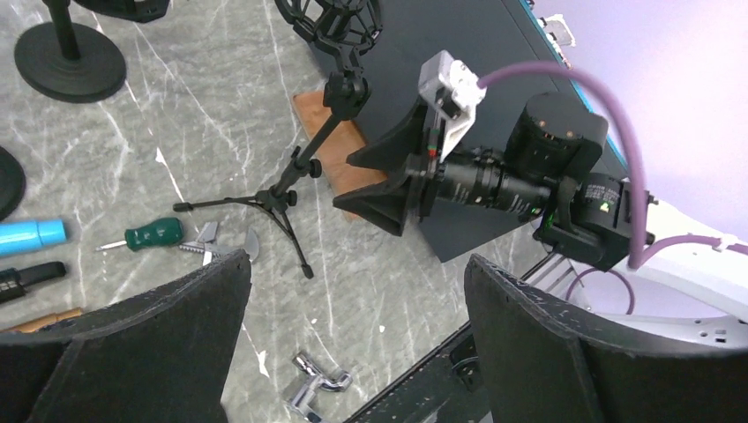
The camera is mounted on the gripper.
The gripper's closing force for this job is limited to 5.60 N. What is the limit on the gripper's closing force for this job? The closing force is limited to 5.60 N.
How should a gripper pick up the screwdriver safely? Grip it around the middle of its thick handle and keep the metal tip pointed away from people and other items.
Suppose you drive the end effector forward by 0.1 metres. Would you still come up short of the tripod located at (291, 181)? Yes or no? yes
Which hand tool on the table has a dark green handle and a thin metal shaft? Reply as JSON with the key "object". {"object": "screwdriver"}
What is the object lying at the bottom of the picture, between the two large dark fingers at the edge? It is a shiny silver metal piece that looks like a pipe or plumbing fitting.
